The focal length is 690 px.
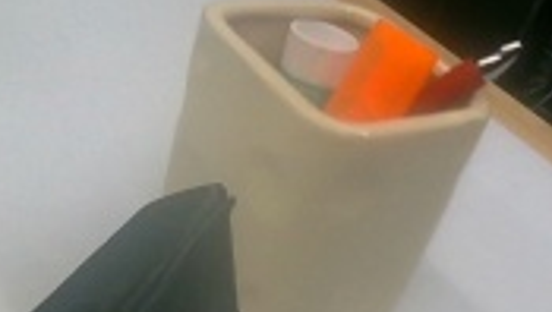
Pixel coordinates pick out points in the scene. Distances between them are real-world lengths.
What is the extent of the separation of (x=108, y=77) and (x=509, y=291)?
0.777 feet

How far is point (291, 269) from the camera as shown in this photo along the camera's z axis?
0.215m

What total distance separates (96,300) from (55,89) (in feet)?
1.031

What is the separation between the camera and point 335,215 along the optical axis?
0.669ft

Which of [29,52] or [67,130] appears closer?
[67,130]

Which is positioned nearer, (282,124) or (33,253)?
(282,124)

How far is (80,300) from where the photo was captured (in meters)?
0.070

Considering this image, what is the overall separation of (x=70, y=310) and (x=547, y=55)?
1.992m

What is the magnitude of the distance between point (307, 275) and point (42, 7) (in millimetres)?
284

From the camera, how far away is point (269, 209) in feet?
0.681

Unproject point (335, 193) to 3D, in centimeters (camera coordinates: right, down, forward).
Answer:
(1.8, 1.1, 19.9)

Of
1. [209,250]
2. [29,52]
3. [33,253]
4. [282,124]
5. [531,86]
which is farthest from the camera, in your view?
[531,86]

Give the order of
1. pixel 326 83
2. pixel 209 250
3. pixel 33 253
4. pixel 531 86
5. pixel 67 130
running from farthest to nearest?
pixel 531 86 → pixel 67 130 → pixel 33 253 → pixel 326 83 → pixel 209 250

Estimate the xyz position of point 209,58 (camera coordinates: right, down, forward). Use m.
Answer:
(-0.019, -0.030, 0.222)

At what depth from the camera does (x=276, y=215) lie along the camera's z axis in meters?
0.207

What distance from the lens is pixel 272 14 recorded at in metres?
0.247

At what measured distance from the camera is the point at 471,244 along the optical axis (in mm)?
347

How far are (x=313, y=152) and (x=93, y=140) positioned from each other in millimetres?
176

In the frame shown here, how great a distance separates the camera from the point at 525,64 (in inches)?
73.52

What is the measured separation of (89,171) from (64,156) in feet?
0.047

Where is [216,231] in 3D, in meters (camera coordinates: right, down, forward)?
(-0.008, 0.010, 0.093)

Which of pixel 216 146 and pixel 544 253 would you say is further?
pixel 544 253

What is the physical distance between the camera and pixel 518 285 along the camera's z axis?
0.328m
